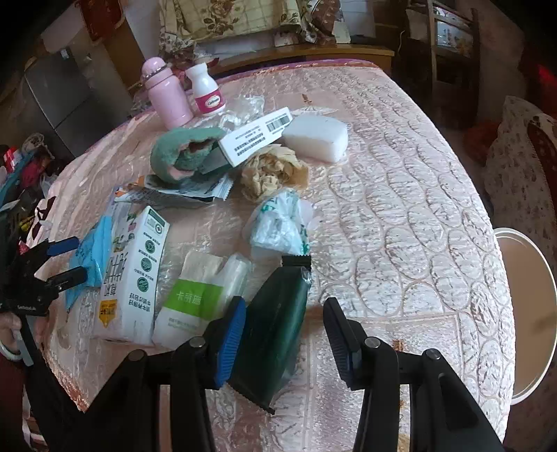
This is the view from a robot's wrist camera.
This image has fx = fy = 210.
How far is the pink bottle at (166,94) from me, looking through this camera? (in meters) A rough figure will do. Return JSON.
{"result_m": 0.28}
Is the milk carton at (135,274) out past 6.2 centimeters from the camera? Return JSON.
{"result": true}
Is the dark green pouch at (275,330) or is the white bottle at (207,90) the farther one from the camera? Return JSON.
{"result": "white bottle"}
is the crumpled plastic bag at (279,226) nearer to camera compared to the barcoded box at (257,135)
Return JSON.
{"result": true}
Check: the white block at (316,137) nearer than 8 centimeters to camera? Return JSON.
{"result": false}
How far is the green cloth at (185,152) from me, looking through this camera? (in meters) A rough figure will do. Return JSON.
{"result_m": 0.14}
